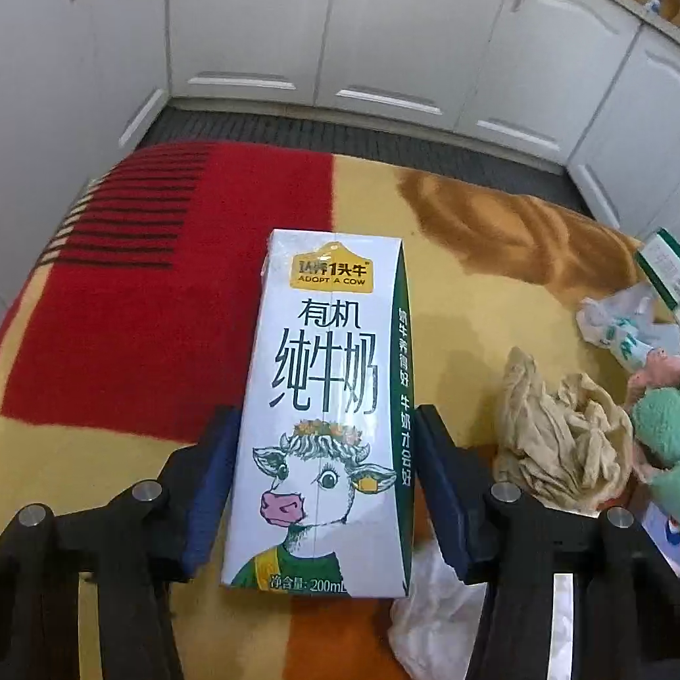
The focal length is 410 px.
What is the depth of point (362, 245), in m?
0.139
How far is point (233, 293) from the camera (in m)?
0.165
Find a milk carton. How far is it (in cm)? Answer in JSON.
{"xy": [321, 516], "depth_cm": 9.2}
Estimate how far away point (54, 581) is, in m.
0.052
